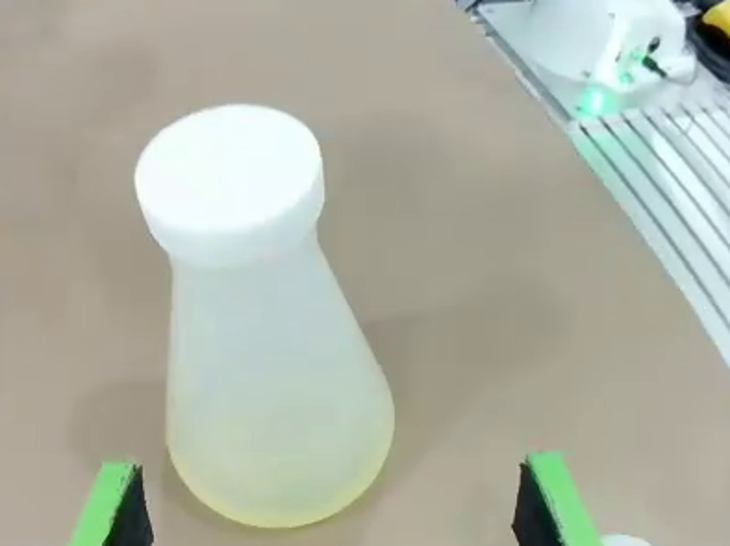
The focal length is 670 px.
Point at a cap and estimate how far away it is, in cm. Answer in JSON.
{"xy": [232, 178], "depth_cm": 17.3}
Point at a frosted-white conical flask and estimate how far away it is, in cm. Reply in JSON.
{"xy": [282, 409], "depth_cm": 22.0}
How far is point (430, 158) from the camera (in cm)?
42.8
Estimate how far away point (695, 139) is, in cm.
64.1
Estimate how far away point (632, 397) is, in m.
0.316
